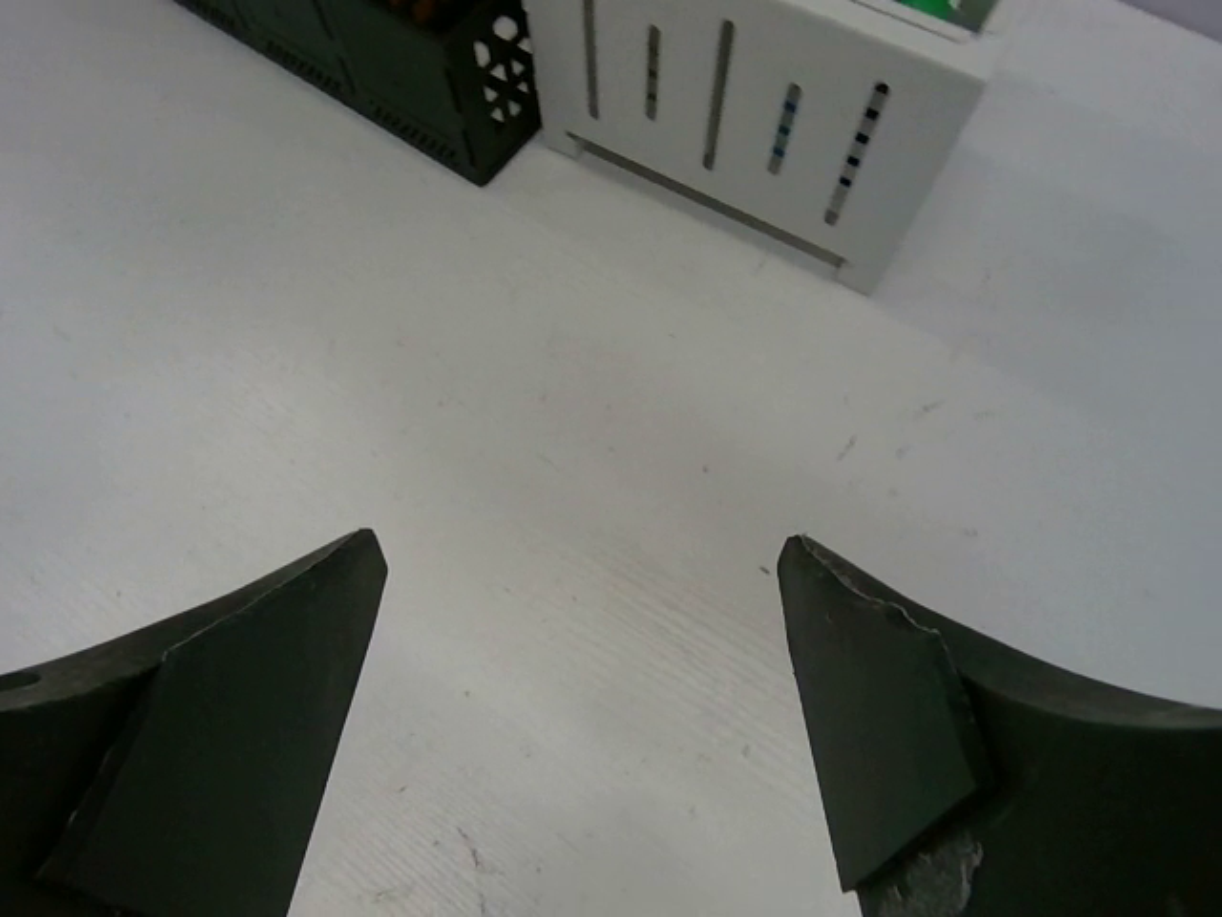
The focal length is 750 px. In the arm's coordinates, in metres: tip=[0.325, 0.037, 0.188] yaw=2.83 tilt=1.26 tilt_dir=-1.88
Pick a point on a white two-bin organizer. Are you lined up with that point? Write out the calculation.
White two-bin organizer: pixel (804, 115)
Spot straight below the gripper: (603, 662)
Gap right in the picture ≈ 0.079 m
Gap up in the picture ≈ 0.198 m
Picture right, in the arm's axes = (cos(yaw), sin(yaw)) = (cos(2.83), sin(2.83)) = (-0.952, 0.307)
Picture up, in the arm's axes = (-sin(yaw), cos(yaw)) = (-0.307, -0.952)
Move = gap right × picture right + gap up × picture up = 0.079 × (-0.952, 0.307) + 0.198 × (-0.307, -0.952) = (-0.136, -0.164) m
Goal = tip + move = (0.325, 0.037) + (-0.136, -0.164) = (0.189, -0.127) m
Distance to move = √((-0.136)² + (-0.164)²) = 0.213 m
Lined up (within 0.02 m)? 0.213 ≥ 0.02, so no
